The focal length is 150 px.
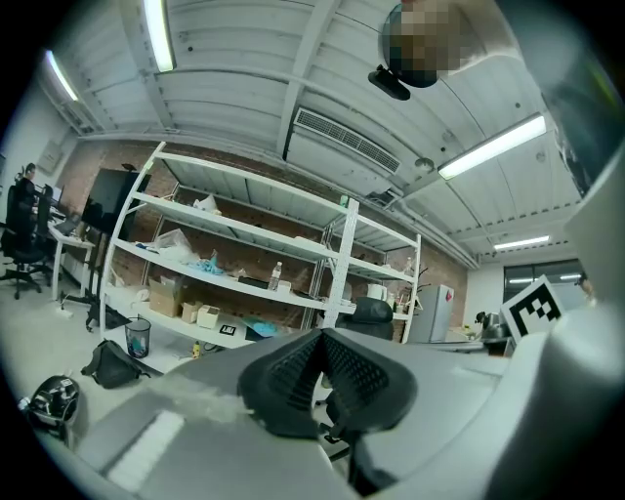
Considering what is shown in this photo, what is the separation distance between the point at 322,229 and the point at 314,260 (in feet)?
1.248

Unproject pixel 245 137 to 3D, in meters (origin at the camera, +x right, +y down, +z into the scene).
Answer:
(-0.956, -1.574, 1.597)

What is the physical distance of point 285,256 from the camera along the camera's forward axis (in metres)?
1.607

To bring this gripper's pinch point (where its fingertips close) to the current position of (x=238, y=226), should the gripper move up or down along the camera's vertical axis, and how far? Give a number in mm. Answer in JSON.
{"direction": "up", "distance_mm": 232}

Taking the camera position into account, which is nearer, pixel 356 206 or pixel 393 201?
pixel 356 206

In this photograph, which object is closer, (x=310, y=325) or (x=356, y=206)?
(x=356, y=206)

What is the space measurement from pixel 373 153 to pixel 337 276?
4.264ft

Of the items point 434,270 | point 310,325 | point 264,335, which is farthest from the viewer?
point 434,270

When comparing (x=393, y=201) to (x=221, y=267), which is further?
(x=393, y=201)

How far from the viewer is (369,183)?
1.631 m

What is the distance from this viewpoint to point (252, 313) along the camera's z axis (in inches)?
56.01

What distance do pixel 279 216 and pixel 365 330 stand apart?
137.8 centimetres

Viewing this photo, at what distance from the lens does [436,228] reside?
1.978 metres

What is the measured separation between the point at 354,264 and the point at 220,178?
4.561ft

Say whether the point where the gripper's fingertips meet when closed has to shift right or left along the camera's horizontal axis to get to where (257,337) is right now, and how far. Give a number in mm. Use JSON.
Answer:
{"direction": "left", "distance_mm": 440}

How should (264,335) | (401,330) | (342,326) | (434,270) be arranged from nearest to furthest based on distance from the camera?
(342,326)
(264,335)
(401,330)
(434,270)

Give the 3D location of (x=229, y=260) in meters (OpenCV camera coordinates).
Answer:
(-0.913, 0.086, 1.420)

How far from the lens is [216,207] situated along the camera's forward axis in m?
1.191

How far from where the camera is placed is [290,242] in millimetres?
1028

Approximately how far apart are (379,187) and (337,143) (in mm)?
733

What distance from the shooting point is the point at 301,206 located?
134.1 centimetres

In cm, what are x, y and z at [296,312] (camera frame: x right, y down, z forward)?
(-21.4, 67.0, 156.7)

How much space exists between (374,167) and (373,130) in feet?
1.341

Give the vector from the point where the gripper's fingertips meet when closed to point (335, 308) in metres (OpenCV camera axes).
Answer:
(0.144, 0.378, 0.974)

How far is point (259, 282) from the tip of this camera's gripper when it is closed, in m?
0.985

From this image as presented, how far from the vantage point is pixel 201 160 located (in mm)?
883

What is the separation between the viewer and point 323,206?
1250 mm
